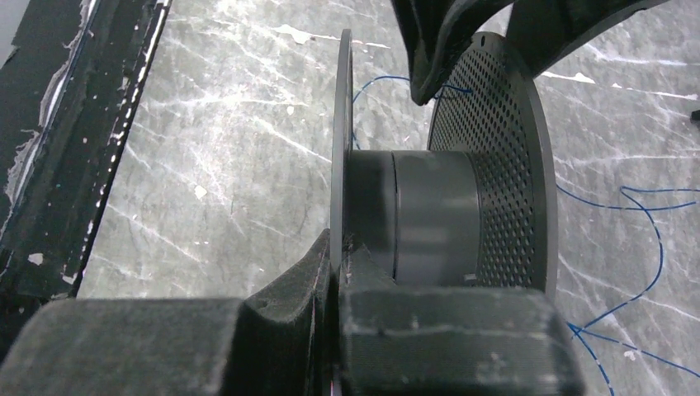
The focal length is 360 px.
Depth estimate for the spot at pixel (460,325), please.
3.2 cm
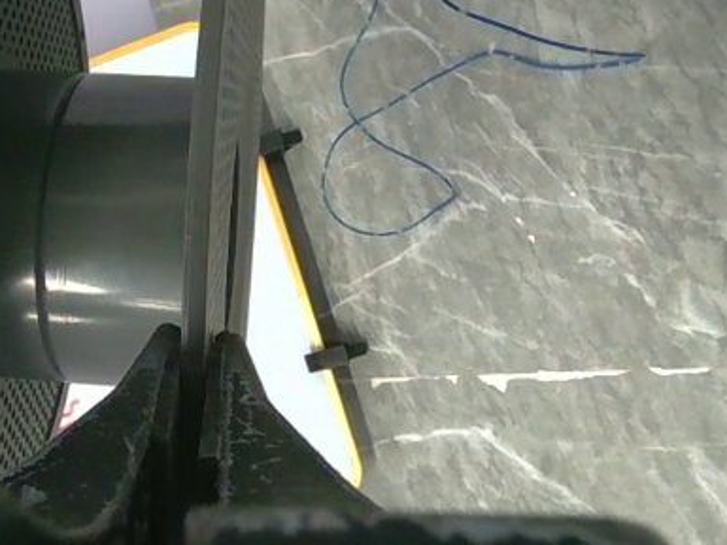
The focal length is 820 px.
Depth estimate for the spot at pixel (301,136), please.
55.2 cm
